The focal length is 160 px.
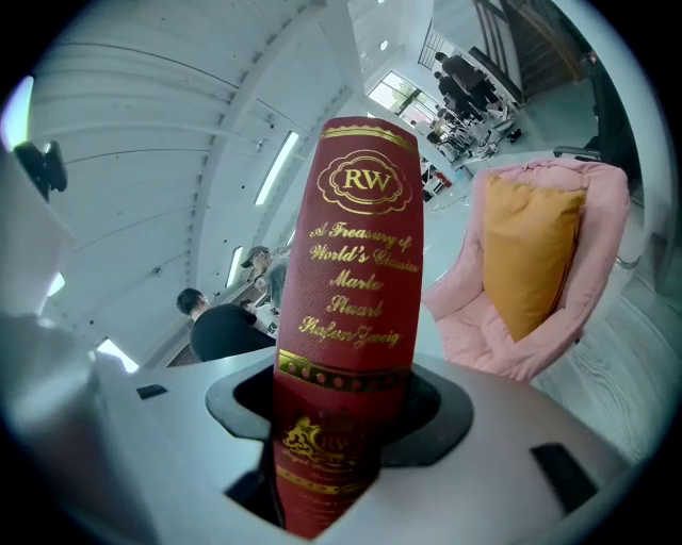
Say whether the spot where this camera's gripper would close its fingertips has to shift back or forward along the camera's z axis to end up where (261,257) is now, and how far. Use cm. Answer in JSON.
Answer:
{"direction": "forward", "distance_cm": 118.7}

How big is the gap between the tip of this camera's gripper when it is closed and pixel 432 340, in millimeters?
1492

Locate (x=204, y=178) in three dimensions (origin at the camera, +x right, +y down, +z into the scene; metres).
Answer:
(-1.582, -1.078, 1.381)

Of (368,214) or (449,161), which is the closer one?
(368,214)

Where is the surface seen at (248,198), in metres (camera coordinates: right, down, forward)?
(-1.680, -1.333, 2.586)

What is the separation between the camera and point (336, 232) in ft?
0.213

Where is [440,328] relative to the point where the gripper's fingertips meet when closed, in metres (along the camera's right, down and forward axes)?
(0.547, 0.257, 0.649)

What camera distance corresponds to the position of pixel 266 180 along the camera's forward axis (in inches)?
78.61

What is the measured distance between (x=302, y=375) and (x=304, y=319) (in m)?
0.025

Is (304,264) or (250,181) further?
(250,181)

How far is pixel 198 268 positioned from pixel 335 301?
3132 millimetres

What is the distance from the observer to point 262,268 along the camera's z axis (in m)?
1.302

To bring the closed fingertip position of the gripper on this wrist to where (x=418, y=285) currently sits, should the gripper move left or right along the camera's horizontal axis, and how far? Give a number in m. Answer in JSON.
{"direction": "right", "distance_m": 0.044}

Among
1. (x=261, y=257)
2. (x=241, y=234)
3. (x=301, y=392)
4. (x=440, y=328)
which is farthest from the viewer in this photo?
(x=241, y=234)

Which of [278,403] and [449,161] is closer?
[278,403]

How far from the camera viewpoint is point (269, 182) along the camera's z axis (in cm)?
208.1

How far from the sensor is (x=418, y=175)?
0.078 metres

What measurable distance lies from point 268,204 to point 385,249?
4.037m

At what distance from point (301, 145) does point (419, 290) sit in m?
3.711

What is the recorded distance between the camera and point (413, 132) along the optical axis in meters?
2.457

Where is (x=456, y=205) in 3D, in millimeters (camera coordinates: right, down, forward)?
(1920, -1071, 2208)

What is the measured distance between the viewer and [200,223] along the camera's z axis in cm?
169.0

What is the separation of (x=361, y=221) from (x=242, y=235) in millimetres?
3980

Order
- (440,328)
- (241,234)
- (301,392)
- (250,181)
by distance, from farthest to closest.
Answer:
(241,234), (250,181), (440,328), (301,392)

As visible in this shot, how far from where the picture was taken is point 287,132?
2.077 metres

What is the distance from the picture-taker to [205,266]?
8.563 feet

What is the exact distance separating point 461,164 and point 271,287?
3.553 metres
